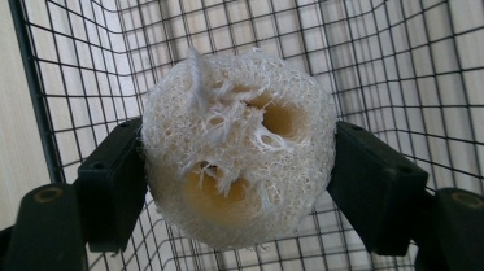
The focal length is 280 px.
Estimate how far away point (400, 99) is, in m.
0.156
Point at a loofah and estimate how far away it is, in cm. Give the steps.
Location: (238, 126)
Edges: (236, 247), (240, 56)
Size in the image = √((240 - 236)² + (247 - 56)²) = 191 px
True size ≈ 4.9 cm
Distance = focal length × true size / size in the image = 280 × 4.9 / 191 = 7.2 cm
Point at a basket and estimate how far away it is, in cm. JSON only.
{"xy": [374, 21], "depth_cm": 15.5}
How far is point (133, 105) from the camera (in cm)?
17.6
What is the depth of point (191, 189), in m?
0.073
